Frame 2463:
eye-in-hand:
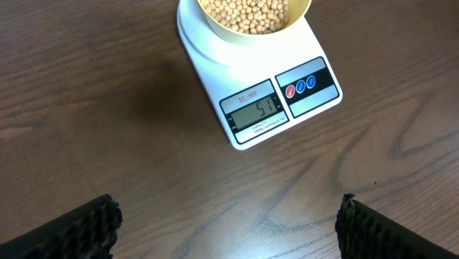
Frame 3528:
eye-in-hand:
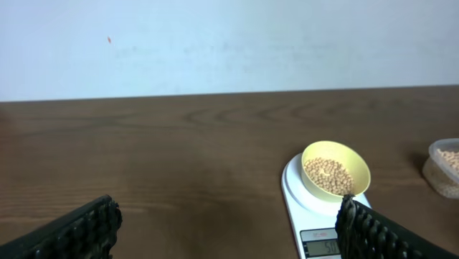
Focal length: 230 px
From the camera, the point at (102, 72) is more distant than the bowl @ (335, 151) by 15 centimeters.
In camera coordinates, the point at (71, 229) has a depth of 7 centimeters.
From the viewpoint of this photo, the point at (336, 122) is 62 centimeters away.
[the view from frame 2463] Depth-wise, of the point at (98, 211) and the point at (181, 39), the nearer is the point at (98, 211).
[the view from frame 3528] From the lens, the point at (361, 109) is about 66 centimeters away.
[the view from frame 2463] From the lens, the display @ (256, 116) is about 27 centimeters away.
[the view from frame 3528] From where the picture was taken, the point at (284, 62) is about 64 centimeters away.
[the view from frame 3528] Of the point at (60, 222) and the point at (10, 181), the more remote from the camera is the point at (10, 181).
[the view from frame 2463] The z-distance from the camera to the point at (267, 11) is 26 centimeters.
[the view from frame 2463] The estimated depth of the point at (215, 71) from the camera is 27 centimeters.
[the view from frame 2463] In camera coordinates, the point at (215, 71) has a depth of 27 centimeters.
